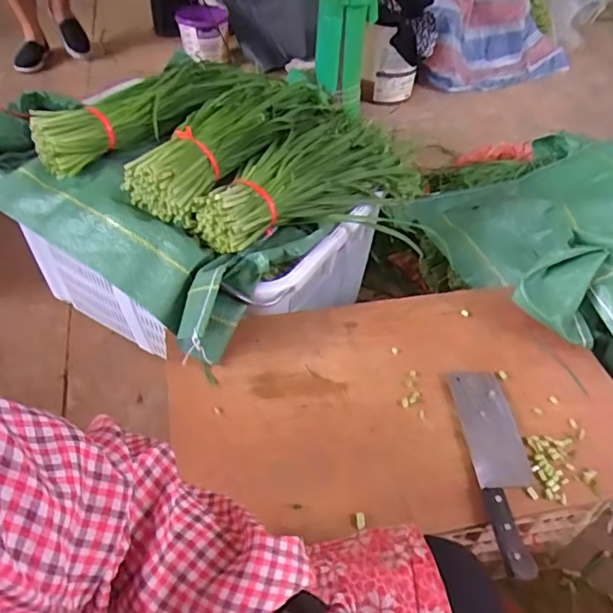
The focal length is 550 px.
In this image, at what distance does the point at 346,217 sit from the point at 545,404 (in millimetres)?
395

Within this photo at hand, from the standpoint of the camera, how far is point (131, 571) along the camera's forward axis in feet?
1.114

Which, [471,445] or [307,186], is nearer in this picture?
[471,445]

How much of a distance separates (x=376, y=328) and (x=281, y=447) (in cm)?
24.1

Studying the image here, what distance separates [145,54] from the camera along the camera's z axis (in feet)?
5.780

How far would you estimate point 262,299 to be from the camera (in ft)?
2.490

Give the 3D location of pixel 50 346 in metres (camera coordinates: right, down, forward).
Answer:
(-0.536, 0.083, 1.157)

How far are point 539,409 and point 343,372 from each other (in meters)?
0.264

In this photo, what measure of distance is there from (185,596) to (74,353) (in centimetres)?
92.7

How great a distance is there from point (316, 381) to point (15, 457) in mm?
514

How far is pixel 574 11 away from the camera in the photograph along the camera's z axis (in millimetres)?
2210

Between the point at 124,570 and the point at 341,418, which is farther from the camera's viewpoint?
the point at 341,418

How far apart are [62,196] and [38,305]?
15.56 inches

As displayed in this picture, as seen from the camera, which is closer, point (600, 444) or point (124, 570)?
point (124, 570)

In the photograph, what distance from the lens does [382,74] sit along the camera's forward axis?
1668 millimetres

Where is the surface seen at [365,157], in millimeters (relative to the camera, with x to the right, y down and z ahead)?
(100, -252, 934)

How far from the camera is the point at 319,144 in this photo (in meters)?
0.901

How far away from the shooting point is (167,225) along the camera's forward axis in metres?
0.797

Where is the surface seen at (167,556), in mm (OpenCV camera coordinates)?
(-85, 152, 336)

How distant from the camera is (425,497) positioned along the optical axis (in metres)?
0.630

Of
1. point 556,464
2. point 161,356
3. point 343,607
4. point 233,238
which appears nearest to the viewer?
point 343,607

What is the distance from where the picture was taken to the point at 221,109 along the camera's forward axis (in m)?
0.869

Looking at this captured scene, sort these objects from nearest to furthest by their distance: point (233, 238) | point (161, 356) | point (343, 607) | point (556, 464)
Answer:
point (343, 607), point (556, 464), point (233, 238), point (161, 356)
